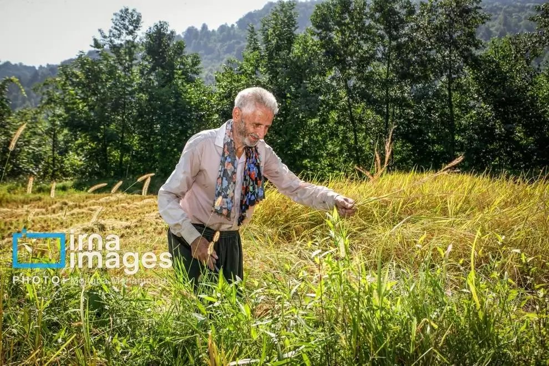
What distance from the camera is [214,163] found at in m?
2.60

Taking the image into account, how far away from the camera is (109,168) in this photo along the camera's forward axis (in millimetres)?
22766

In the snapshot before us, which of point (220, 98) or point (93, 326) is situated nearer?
point (93, 326)

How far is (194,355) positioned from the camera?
4.89 feet

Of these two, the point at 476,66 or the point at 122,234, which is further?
the point at 476,66

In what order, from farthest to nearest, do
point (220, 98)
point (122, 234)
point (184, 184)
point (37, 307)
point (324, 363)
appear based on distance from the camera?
1. point (220, 98)
2. point (122, 234)
3. point (184, 184)
4. point (37, 307)
5. point (324, 363)

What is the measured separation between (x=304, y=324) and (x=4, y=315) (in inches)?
51.7

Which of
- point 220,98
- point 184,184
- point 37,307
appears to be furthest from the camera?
point 220,98

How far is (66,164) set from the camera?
78.8ft

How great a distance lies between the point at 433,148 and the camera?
23.0 metres

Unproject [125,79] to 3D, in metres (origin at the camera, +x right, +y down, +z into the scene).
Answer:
(-8.35, -5.78, 22.53)

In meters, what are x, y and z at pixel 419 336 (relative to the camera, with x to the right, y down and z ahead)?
(0.54, 0.57, 1.50)

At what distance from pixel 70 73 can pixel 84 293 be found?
981 inches

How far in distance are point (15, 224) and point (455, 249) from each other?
21.1ft

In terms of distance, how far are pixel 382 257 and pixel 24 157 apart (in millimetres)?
13820

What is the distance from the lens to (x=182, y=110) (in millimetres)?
21797

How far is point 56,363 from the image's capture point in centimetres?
156

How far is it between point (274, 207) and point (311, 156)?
595 inches

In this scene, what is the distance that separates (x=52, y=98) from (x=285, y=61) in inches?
543

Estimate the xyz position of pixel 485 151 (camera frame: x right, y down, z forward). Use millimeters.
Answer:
(11074, -1644, 21172)

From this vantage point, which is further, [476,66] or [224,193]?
[476,66]

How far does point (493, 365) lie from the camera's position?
1.43 meters

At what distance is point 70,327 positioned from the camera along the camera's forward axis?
5.59 ft
